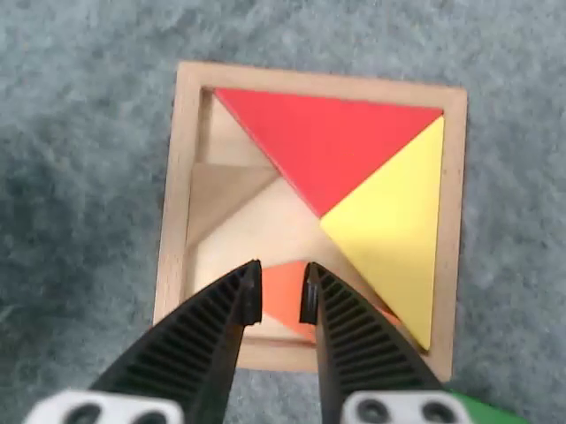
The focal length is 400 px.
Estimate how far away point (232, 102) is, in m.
0.167
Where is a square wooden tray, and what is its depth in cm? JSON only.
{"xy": [199, 249], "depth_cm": 16.5}
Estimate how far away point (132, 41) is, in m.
0.171
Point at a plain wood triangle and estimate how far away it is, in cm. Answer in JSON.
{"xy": [221, 187], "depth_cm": 16.7}
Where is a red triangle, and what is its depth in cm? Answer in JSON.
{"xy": [327, 143], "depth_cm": 16.6}
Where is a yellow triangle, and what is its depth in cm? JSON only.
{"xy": [384, 224], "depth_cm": 16.3}
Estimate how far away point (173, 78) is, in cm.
17.1
